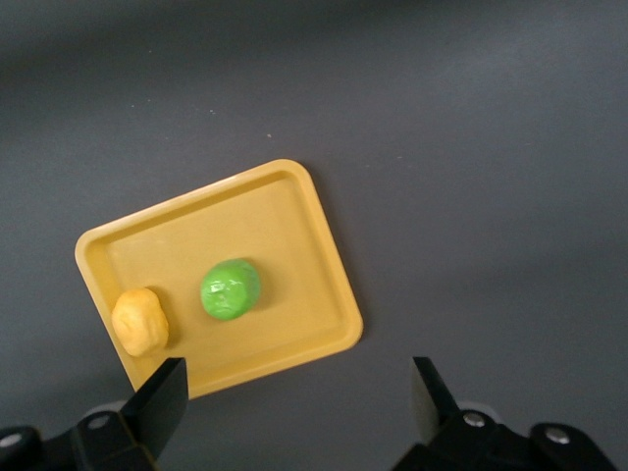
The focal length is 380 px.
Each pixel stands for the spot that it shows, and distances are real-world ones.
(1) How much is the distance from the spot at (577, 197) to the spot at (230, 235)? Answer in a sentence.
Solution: The real-world distance between the spot at (577, 197) and the spot at (230, 235) is approximately 459 mm.
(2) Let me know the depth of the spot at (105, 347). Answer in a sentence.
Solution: The distance from the camera to the spot at (105, 347) is 537 mm.
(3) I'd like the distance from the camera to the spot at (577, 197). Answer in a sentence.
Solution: Looking through the camera, the spot at (577, 197) is about 491 mm away.
